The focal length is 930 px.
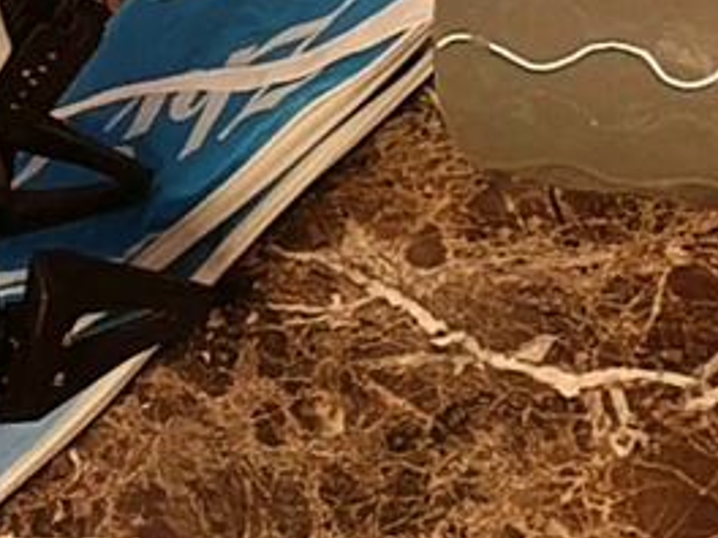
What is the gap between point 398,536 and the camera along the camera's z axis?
0.935 feet

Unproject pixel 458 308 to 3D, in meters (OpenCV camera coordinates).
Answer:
(0.033, 0.013, 0.308)

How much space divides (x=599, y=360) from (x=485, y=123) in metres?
0.081

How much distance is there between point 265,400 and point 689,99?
0.194m

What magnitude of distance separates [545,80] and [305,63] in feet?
0.492

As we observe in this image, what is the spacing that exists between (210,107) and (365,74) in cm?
7.9

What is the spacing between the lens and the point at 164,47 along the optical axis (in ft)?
1.365

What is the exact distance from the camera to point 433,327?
1.017ft

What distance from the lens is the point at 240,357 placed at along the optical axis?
0.356m

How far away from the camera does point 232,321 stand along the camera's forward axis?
366mm

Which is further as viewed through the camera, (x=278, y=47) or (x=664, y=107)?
(x=278, y=47)

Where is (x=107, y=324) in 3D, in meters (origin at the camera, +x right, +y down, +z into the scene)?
(-0.090, 0.021, 0.329)

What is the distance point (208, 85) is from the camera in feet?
1.265

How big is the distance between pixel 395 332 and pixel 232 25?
0.537 feet

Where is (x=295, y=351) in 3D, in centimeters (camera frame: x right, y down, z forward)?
(-2.3, 3.0, 34.1)

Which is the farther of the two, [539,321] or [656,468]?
[539,321]

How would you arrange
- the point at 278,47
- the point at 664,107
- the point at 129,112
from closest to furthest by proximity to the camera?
the point at 664,107, the point at 278,47, the point at 129,112

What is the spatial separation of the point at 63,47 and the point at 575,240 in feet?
0.553

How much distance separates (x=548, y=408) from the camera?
0.274 m

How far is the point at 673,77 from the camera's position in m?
0.205

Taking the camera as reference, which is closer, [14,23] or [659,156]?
[659,156]

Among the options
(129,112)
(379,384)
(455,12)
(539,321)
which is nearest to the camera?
(455,12)

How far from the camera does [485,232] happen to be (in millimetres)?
313
